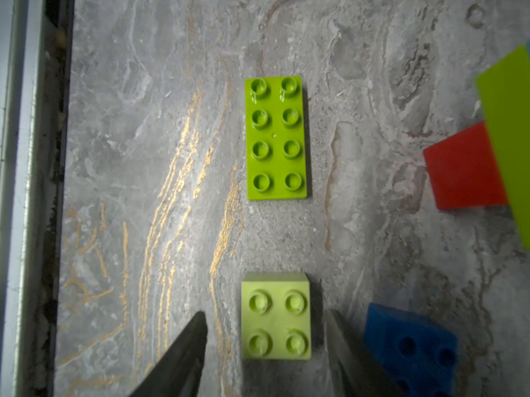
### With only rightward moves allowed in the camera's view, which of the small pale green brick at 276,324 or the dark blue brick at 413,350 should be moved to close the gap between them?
the small pale green brick

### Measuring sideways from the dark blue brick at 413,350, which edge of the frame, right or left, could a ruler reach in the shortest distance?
right

